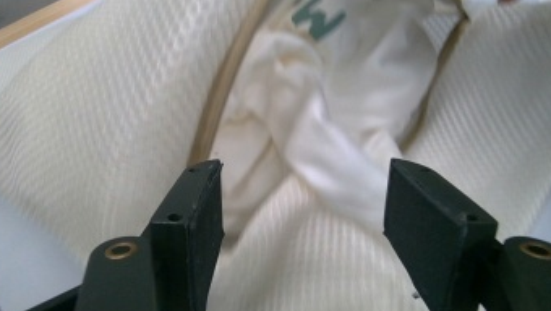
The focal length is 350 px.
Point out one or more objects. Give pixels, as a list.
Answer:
- white garment [313, 135]

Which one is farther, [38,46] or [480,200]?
[38,46]

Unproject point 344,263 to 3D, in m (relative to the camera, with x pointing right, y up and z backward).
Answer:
(0.032, -0.050, -0.162)

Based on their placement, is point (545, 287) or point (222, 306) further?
point (222, 306)

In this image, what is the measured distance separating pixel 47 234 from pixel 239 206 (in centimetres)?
11.1

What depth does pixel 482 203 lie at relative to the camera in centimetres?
18.2

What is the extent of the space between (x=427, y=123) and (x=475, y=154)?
0.107 feet

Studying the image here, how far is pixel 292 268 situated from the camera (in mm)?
164

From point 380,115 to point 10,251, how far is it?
22.6cm

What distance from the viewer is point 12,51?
1.048 feet

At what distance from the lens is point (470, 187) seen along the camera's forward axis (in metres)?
0.19

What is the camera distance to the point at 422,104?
0.733 ft

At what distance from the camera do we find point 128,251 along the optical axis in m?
0.06

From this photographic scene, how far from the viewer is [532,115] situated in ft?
0.67

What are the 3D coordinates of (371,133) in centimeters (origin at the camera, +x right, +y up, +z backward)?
(5.7, 1.3, -21.1)

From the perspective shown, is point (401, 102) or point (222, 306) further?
point (401, 102)

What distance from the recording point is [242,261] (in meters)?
0.16

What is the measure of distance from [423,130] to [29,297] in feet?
0.77
